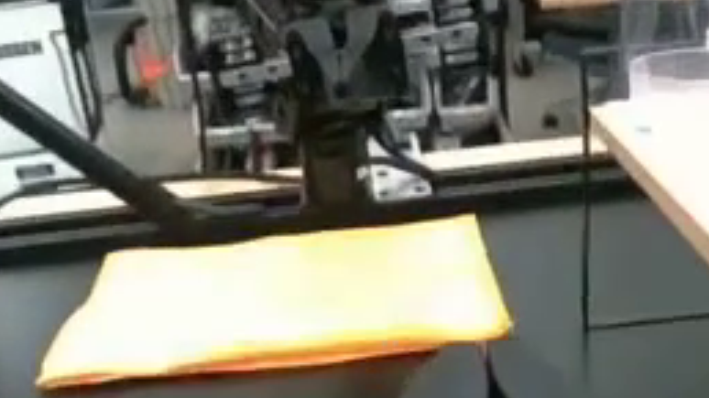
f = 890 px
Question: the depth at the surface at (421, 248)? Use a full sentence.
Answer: From the lens, the surface at (421, 248) is about 0.677 metres away.

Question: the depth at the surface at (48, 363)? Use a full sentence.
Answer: From the lens, the surface at (48, 363) is about 0.576 metres away.

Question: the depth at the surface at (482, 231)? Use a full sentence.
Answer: From the lens, the surface at (482, 231) is about 0.718 metres away.

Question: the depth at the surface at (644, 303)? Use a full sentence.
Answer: From the lens, the surface at (644, 303) is about 0.578 metres away.

